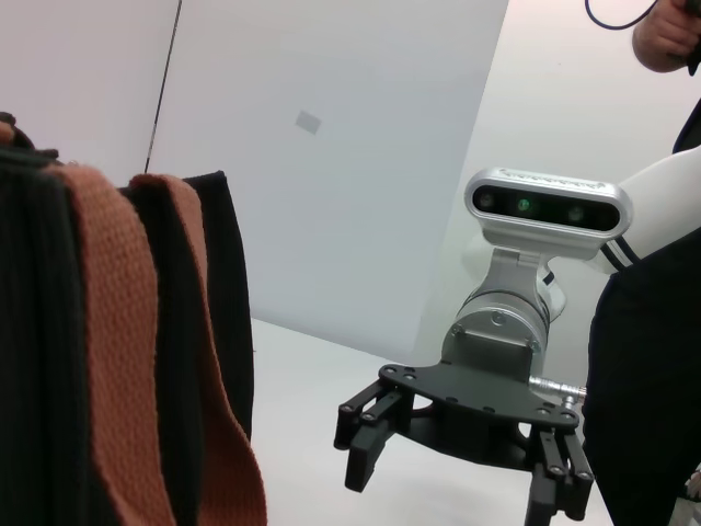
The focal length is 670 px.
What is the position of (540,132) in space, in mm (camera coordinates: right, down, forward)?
(480, -327, 1634)

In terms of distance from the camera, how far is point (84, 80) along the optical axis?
28.22 inches

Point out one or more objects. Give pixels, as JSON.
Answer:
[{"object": "dark-clothed person", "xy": [657, 362]}]

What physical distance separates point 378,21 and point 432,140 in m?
0.157

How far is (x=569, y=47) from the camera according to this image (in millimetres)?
1603

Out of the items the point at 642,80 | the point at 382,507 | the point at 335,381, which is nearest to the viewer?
the point at 382,507

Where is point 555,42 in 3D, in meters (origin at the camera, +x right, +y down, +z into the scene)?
(0.507, -0.534, 1.605)

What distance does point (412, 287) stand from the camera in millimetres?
855

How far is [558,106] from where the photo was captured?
5.325 ft

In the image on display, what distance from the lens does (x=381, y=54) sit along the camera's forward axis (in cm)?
81.9

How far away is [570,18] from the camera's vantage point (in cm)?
159.2

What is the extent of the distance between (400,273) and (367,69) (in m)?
0.257

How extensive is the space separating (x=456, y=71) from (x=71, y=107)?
44.0 cm

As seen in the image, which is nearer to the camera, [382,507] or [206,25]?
[382,507]

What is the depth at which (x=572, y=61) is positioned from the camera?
1607 millimetres

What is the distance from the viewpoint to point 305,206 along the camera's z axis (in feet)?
2.825

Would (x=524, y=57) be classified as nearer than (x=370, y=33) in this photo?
No

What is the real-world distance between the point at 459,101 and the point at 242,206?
305 millimetres
